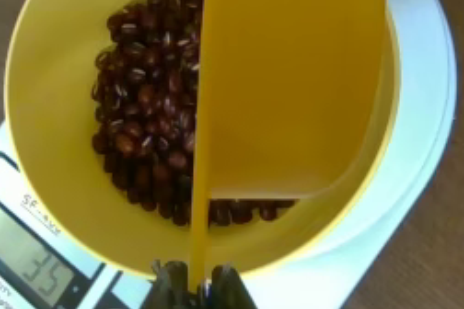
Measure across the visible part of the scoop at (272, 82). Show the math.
True size ≈ 3.1 cm
Edges: (201, 76), (375, 92)
Size in pixels = √((375 - 201)² + (92 - 76)²) = 175 px
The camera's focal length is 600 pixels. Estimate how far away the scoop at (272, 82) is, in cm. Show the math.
Depth = focal length × true size / size in pixels = 600 × 3.1 / 175 = 10.6 cm
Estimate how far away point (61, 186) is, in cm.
18.9
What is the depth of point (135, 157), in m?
0.21
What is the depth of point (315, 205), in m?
0.19
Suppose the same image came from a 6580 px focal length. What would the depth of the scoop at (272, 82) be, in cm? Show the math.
Depth = focal length × true size / size in pixels = 6580 × 3.1 / 175 = 116.6 cm
